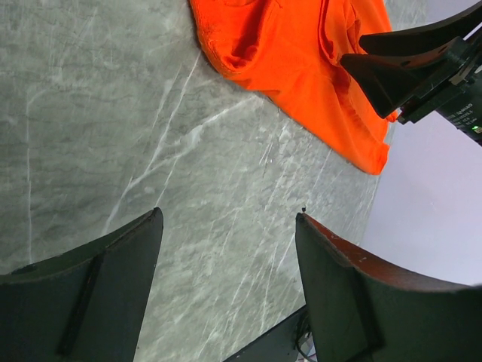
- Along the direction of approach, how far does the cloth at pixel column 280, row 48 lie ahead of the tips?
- 18.6 centimetres
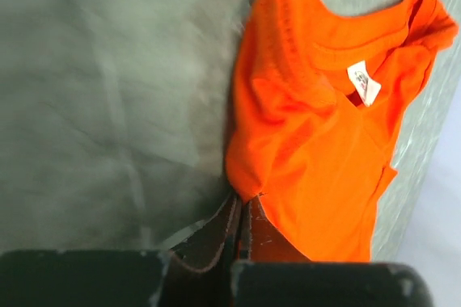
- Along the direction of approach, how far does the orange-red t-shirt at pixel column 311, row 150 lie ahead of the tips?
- 4.0 centimetres
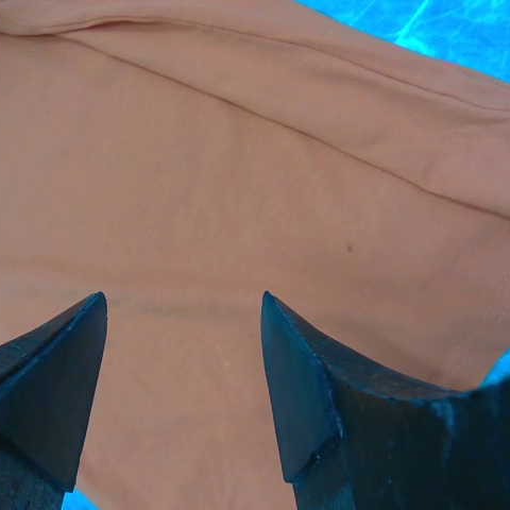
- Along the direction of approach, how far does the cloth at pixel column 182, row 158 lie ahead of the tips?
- 12.7 centimetres
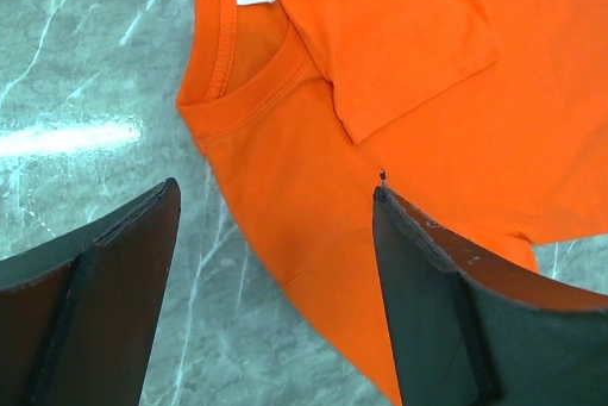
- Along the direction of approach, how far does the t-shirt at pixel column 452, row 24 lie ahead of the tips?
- 22.1 centimetres
